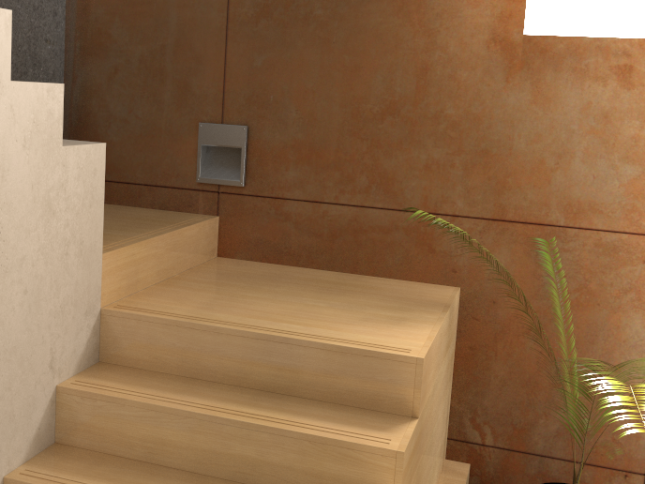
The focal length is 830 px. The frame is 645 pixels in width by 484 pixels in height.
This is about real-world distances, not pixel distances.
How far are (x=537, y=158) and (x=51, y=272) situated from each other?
1.86 m

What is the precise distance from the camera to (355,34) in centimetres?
333

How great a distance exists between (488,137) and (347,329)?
107 cm

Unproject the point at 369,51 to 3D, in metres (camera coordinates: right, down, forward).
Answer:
(0.19, -0.77, 3.33)

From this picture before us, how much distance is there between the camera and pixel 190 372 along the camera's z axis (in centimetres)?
263

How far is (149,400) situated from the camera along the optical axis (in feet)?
7.96

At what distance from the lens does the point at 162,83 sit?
141 inches

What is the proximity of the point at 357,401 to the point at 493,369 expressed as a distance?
107 centimetres

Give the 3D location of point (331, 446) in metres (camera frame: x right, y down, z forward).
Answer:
(0.02, 0.55, 2.27)

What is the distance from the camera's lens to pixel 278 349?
100 inches

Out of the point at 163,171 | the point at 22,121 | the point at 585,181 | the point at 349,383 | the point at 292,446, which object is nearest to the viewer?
the point at 22,121

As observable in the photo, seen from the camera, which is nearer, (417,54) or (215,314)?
(215,314)

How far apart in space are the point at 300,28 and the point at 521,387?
1.69 metres

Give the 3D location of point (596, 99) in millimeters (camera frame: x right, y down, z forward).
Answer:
(1017, -530, 3141)

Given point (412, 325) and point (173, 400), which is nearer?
point (173, 400)

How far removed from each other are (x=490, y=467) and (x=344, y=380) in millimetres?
1242

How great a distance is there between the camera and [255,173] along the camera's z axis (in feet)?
11.6

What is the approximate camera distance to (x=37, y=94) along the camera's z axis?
2.20 m

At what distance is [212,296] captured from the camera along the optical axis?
294cm

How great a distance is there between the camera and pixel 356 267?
3.48 meters

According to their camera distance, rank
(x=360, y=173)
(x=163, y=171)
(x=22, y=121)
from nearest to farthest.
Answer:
(x=22, y=121), (x=360, y=173), (x=163, y=171)

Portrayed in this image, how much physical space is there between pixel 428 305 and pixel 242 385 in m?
0.81
